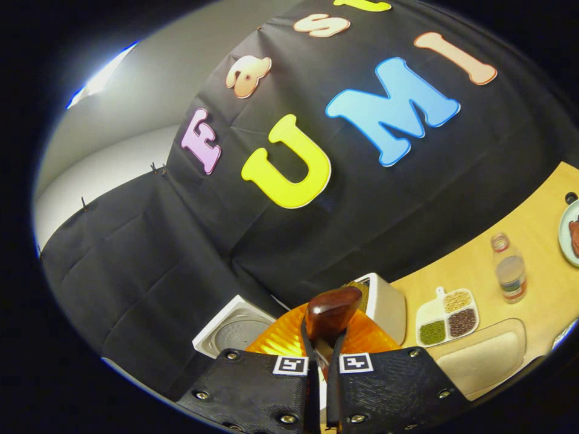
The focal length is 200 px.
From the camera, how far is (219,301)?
90.5 centimetres

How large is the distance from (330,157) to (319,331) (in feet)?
1.954

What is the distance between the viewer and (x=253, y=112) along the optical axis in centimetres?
65.1

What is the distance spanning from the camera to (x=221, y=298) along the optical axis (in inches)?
35.45

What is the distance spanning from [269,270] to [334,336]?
0.837 meters

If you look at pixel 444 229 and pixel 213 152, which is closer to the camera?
pixel 444 229

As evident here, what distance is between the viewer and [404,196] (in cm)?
52.1

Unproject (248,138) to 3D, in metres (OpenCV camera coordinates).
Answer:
(-0.174, -0.348, 0.703)

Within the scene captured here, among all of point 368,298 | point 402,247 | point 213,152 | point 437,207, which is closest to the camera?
point 368,298

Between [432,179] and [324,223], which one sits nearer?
[432,179]

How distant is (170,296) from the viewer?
0.954m

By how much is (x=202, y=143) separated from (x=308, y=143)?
539 mm

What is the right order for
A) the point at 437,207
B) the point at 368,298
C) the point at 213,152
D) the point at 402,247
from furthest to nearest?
1. the point at 213,152
2. the point at 402,247
3. the point at 437,207
4. the point at 368,298

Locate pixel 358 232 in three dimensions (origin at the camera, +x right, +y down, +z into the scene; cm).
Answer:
(24.1, 6.1, 64.7)

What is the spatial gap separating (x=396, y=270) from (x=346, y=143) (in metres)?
0.554

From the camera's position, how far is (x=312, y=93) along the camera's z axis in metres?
0.523

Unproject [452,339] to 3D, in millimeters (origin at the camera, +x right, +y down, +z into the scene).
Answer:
(341, 315, 222)

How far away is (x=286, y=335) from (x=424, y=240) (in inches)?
25.13

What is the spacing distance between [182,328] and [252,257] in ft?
2.819

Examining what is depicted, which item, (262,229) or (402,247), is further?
(262,229)

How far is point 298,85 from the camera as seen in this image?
531 millimetres

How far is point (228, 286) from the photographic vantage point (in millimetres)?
887

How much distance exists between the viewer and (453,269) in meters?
0.396
